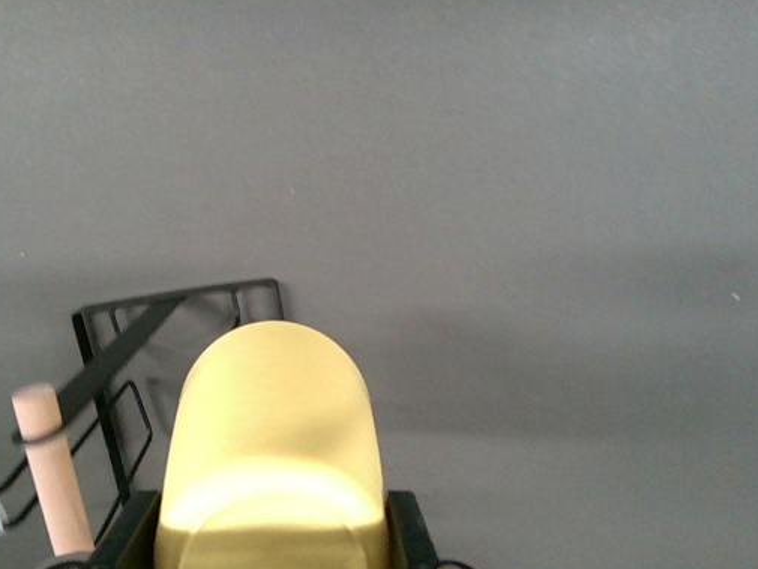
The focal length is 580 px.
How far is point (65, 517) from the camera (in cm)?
21.1
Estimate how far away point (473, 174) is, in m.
0.333
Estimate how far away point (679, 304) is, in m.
0.348
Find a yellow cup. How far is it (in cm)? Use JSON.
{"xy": [273, 538], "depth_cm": 12.8}
